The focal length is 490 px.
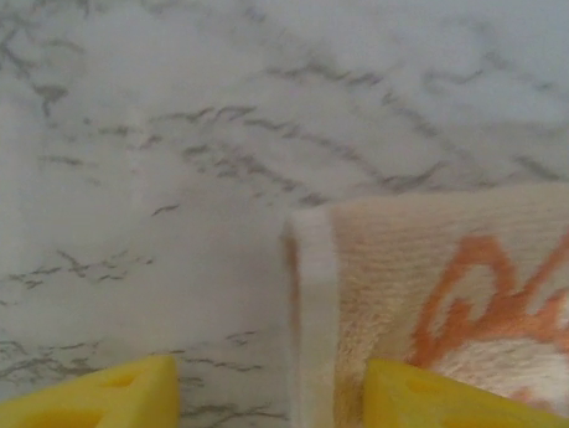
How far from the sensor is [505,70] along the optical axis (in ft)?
0.37

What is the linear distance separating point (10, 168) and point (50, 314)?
28mm

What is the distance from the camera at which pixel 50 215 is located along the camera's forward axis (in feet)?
0.29

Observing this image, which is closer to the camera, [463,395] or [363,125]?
[463,395]

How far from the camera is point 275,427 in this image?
9.7 centimetres

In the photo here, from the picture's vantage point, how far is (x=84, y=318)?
3.55 inches

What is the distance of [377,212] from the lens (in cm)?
9.6

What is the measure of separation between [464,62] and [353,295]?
58mm

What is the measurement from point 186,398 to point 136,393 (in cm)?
2.1

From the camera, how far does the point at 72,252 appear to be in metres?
0.09

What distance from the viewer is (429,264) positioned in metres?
0.10

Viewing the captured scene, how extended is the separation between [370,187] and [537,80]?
0.158 ft

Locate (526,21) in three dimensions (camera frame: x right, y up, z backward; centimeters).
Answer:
(5.5, 4.4, -11.4)

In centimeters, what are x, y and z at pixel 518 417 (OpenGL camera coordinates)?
(3.4, -2.9, -7.0)

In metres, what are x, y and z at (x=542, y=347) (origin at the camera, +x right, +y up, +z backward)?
(0.055, -0.029, -0.104)

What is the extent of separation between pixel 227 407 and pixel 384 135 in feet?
0.21

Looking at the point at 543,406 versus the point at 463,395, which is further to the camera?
the point at 543,406

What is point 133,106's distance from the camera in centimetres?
9.4

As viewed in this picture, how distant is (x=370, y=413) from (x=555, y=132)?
0.08m

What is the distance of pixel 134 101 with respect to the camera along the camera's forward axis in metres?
0.09
